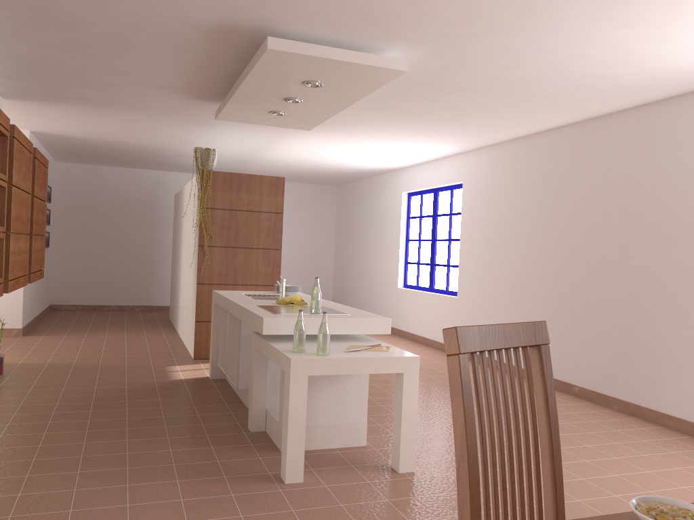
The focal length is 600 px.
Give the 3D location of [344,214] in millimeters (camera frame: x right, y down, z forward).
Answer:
(-45, -851, 11351)

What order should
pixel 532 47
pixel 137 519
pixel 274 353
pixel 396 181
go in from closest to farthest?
pixel 137 519 < pixel 274 353 < pixel 532 47 < pixel 396 181

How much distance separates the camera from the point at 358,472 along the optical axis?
10.8ft

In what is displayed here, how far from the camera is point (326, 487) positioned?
10.0 feet

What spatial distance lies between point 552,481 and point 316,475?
2056mm

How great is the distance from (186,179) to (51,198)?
227 cm

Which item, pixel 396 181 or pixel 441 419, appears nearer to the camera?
pixel 441 419

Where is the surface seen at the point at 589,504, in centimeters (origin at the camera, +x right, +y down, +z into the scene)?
(121, 122, 299)

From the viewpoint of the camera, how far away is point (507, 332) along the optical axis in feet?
4.39

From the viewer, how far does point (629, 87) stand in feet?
14.4

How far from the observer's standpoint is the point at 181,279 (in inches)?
316

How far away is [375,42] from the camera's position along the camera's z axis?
3.68 meters

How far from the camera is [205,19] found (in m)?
3.45

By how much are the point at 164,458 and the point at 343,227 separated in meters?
8.26

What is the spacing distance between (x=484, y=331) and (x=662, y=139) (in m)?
4.14

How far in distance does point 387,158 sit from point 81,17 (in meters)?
5.09

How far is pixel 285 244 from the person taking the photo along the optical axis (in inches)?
452

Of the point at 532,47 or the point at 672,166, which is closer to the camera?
the point at 532,47

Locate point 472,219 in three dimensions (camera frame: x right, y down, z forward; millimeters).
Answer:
(1492, -489, 7170)

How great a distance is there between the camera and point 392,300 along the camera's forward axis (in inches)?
362

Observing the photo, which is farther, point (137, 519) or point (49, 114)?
point (49, 114)

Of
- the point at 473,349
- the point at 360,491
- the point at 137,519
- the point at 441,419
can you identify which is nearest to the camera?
the point at 473,349

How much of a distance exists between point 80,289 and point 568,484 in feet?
29.8
